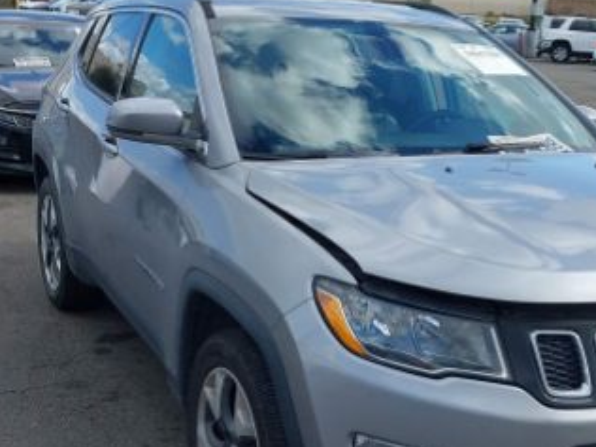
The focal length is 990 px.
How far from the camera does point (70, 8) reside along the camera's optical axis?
123 feet

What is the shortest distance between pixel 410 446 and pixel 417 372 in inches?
7.1

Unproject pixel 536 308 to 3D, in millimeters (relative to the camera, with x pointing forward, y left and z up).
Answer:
(2447, -595, -211)

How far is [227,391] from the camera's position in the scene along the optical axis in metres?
3.16

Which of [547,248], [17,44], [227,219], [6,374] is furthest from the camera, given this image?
[17,44]

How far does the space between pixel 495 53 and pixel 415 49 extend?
18.4 inches

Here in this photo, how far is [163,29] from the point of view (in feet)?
14.4

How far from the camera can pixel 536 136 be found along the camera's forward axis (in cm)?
394

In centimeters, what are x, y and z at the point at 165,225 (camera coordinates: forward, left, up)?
(367, 49, -1)

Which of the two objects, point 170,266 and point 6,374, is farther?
point 6,374

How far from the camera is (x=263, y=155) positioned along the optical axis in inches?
135

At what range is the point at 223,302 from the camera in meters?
3.02

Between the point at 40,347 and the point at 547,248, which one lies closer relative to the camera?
the point at 547,248

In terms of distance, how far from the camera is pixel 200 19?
4.02 metres

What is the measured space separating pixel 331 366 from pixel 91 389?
2.55 meters

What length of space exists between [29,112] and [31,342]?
4.27m

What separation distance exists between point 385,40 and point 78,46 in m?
2.27

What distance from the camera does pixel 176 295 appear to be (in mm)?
3484

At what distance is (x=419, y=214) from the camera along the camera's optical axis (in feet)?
9.33

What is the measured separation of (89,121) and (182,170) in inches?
57.2

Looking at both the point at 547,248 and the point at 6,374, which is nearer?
the point at 547,248

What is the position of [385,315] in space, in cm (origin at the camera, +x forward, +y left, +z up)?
(253, -22, -24)

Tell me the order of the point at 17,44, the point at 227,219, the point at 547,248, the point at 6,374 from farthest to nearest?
1. the point at 17,44
2. the point at 6,374
3. the point at 227,219
4. the point at 547,248
